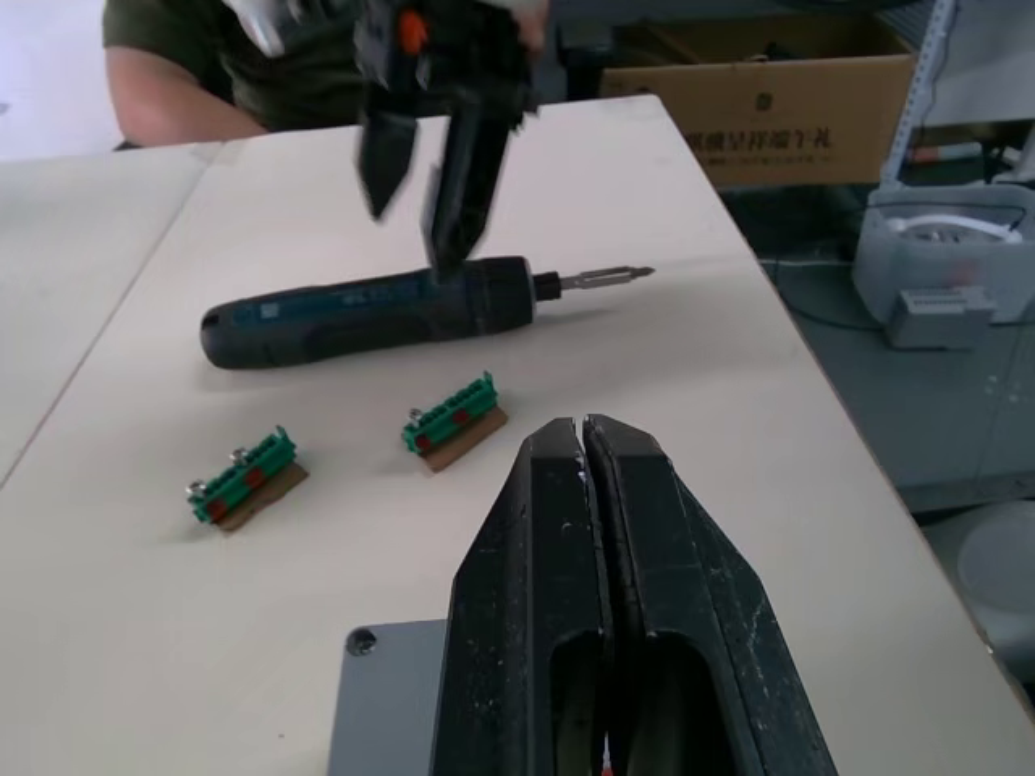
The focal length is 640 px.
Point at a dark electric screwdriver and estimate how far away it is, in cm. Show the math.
Location: (311, 324)
Edges: (203, 341), (652, 270)
Apparent size = √((652 − 203)² + (341 − 270)²) = 455 px
Actual size ≈ 24.3 cm
Distance = focal length × actual size ÷ apparent size = 640 × 24.3 ÷ 455 = 34.2 cm
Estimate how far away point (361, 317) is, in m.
0.318
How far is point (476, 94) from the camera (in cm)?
23.6
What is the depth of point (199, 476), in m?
0.296
